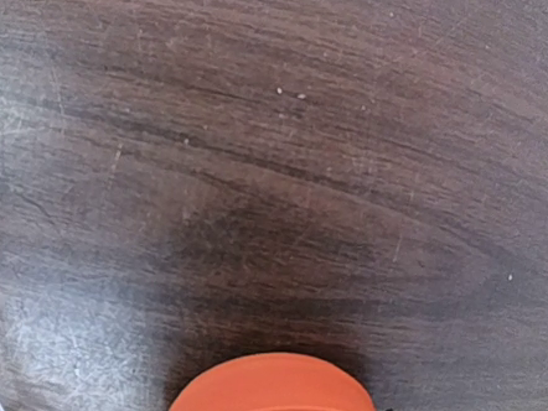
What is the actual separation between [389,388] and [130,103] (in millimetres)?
97

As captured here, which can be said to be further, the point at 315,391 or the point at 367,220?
the point at 367,220

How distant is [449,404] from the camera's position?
0.10m

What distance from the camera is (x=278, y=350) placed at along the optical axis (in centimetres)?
9.8

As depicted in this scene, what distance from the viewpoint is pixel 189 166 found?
95mm

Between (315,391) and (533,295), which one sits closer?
(315,391)

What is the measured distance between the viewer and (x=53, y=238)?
0.302 feet

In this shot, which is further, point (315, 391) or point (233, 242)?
point (233, 242)

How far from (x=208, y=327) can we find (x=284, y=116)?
0.05 meters

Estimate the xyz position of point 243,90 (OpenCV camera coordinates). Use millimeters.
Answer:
(-7, -27, 95)

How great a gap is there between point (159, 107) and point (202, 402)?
0.07 metres

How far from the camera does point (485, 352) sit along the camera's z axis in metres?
0.10

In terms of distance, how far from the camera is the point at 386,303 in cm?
10.1

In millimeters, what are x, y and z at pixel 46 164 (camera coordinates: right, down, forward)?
(-55, -10, 91)

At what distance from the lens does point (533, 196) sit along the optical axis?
10.4 centimetres

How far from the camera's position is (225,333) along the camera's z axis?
97 mm

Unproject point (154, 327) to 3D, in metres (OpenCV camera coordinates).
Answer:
(-0.029, 0.029, 0.095)

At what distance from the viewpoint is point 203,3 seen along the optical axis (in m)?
0.09

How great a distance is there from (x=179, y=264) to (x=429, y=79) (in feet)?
0.25

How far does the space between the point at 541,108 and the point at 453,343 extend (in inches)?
2.83

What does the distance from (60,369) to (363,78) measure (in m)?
0.11
